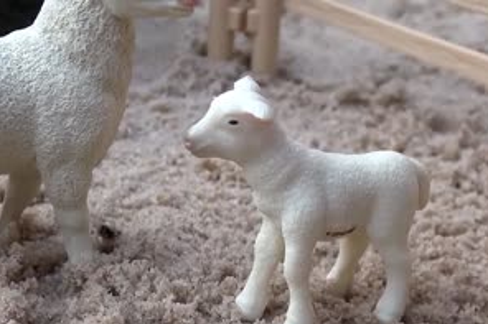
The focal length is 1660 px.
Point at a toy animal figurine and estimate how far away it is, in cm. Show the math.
Pixel: (314, 206)
Edges: (211, 104), (406, 298)
Size in pixels = sqrt((406 - 211)^2 + (298 - 104)^2) = 275 px
True size: about 5.0 cm
Distance = focal length * true size / size in pixels = 1660 * 5.0 / 275 = 30.2 cm
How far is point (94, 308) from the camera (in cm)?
30.3
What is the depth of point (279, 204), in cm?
30.0
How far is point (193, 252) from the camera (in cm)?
33.2
